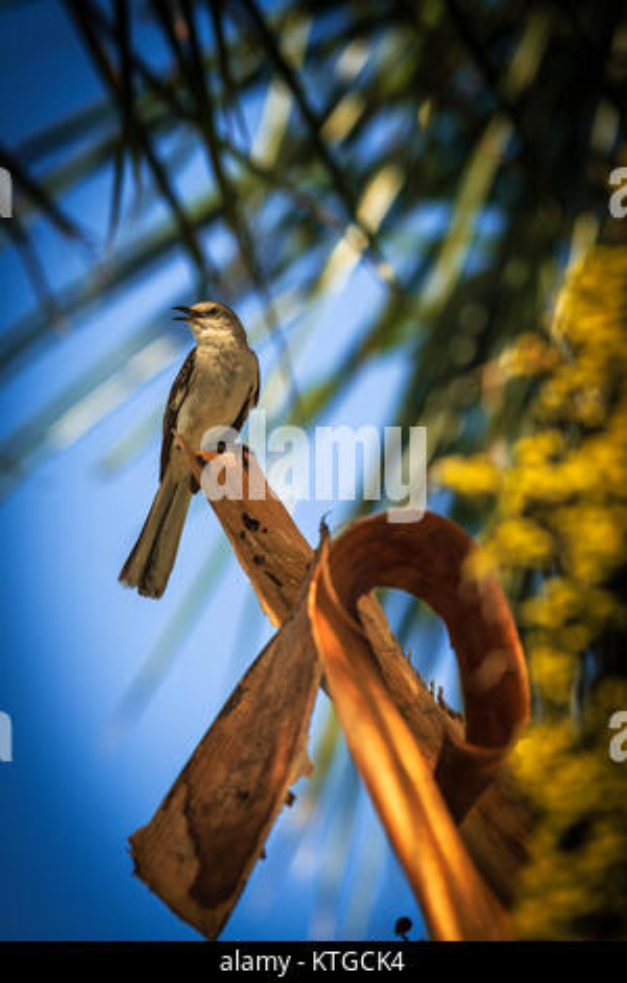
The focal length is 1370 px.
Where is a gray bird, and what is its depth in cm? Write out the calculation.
Position in the image: (193, 417)
Opposite edges: (141, 592), (230, 310)
Size in pixels = √((230 - 141)² + (592 - 310)²) = 296 px
Real size ≈ 22.5 cm
Distance = focal length · real size / size in pixels = 1370 · 22.5 / 296 = 104.1 cm
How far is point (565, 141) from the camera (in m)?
0.751
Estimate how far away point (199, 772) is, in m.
0.535
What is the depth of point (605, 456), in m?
0.497
